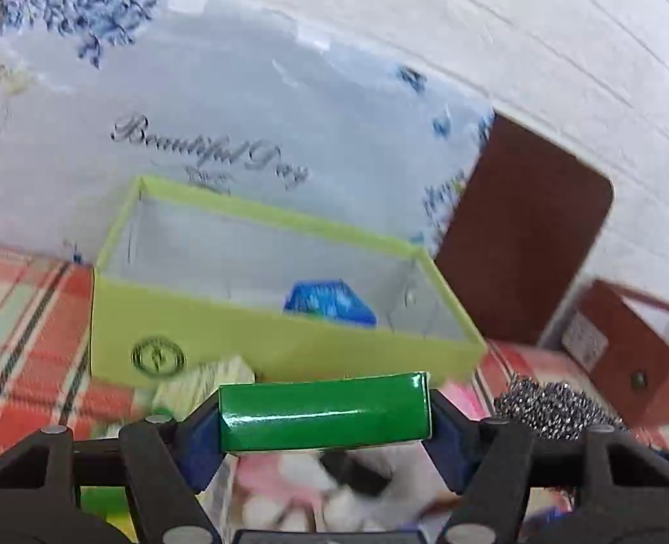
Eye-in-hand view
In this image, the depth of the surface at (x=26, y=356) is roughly 28 cm.
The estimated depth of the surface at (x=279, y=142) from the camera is 39 cm.
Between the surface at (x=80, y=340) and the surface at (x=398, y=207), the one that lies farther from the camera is the surface at (x=398, y=207).
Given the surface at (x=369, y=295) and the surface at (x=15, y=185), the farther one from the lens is the surface at (x=369, y=295).
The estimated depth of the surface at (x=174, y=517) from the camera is 6 cm.
